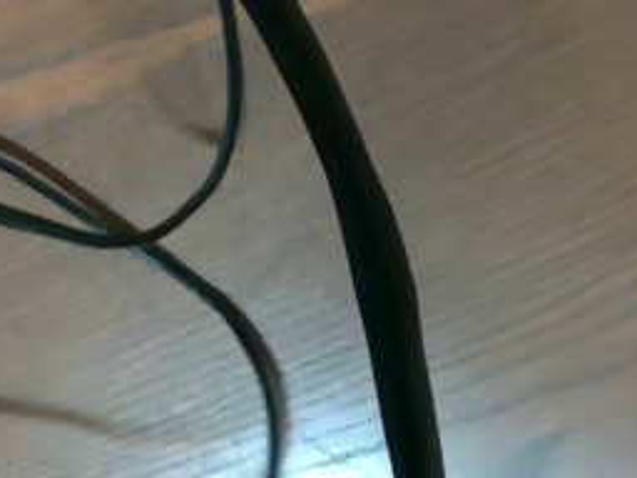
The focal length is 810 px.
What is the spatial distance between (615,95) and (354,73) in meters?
0.096

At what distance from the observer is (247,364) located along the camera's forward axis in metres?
0.315

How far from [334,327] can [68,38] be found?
143 millimetres

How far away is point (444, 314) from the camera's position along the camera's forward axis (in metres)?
0.305

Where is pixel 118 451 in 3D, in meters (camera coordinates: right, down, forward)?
(-0.078, 0.084, 0.324)

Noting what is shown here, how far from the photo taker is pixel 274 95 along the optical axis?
0.999 feet

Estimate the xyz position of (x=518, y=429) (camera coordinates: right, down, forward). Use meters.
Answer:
(0.079, 0.075, 0.305)

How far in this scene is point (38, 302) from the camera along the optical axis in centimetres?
32.2

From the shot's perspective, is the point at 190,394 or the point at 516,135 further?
the point at 190,394

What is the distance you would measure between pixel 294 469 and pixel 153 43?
0.169 metres

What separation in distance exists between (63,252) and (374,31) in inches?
5.62

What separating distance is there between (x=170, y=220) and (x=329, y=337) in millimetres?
74

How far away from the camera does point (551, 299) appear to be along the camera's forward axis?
0.299 meters

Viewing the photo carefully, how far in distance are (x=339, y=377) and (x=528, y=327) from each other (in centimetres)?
7.5

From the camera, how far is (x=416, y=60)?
11.72 inches

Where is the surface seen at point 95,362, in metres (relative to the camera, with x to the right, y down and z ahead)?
(-0.085, 0.048, 0.322)

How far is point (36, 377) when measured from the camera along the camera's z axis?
12.80 inches

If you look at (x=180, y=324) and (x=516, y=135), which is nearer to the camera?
(x=516, y=135)

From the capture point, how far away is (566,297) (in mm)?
299

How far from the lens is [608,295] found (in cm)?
29.7
